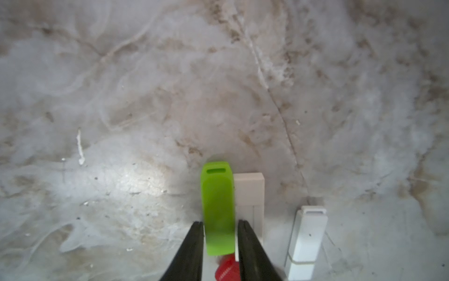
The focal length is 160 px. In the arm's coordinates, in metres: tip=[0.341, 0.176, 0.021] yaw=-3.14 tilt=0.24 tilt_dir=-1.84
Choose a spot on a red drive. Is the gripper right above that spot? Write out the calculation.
Red drive: pixel (225, 269)
Spot straight below the gripper: (222, 229)
Error right in the picture ≈ 0.003 m
Error up in the picture ≈ -0.031 m
Picture right, in the arm's axes = (cos(yaw), sin(yaw)) = (cos(-3.14), sin(-3.14)) = (-1.000, -0.002)
Picture up, in the arm's axes = (-sin(yaw), cos(yaw)) = (0.002, -1.000)
Move = error right × picture right + error up × picture up = 0.003 × (-1.000, -0.002) + (-0.031) × (0.002, -1.000) = (-0.003, 0.031) m
Target = tip + move = (0.341, 0.176) + (-0.003, 0.031) = (0.338, 0.207) m
Length of the move = √((-0.003)² + 0.031²) = 0.031 m
Lined up (within 0.02 m)? 0.031 ≥ 0.02, so no
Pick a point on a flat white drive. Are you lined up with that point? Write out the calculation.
Flat white drive: pixel (250, 187)
Spot straight below the gripper: (222, 229)
Error right in the picture ≈ 0.016 m
Error up in the picture ≈ 0.025 m
Picture right, in the arm's axes = (cos(yaw), sin(yaw)) = (cos(-3.14), sin(-3.14)) = (-1.000, -0.002)
Picture up, in the arm's axes = (-sin(yaw), cos(yaw)) = (0.002, -1.000)
Move = error right × picture right + error up × picture up = 0.016 × (-1.000, -0.002) + 0.025 × (0.002, -1.000) = (-0.016, -0.025) m
Target = tip + move = (0.341, 0.176) + (-0.016, -0.025) = (0.325, 0.151) m
Length of the move = √((-0.016)² + (-0.025)²) = 0.030 m
Lined up (within 0.02 m)? 0.030 ≥ 0.02, so no
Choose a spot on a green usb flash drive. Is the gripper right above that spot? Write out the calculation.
Green usb flash drive: pixel (218, 206)
Spot straight below the gripper: (222, 229)
Error right in the picture ≈ -0.003 m
Error up in the picture ≈ 0.017 m
Picture right, in the arm's axes = (cos(yaw), sin(yaw)) = (cos(-3.14), sin(-3.14)) = (-1.000, -0.002)
Picture up, in the arm's axes = (-sin(yaw), cos(yaw)) = (0.002, -1.000)
Move = error right × picture right + error up × picture up = -0.003 × (-1.000, -0.002) + 0.017 × (0.002, -1.000) = (0.003, -0.017) m
Target = tip + move = (0.341, 0.176) + (0.003, -0.017) = (0.344, 0.159) m
Length of the move = √(0.003² + (-0.017)²) = 0.017 m
Lined up (within 0.02 m)? 0.017 < 0.02, so yes
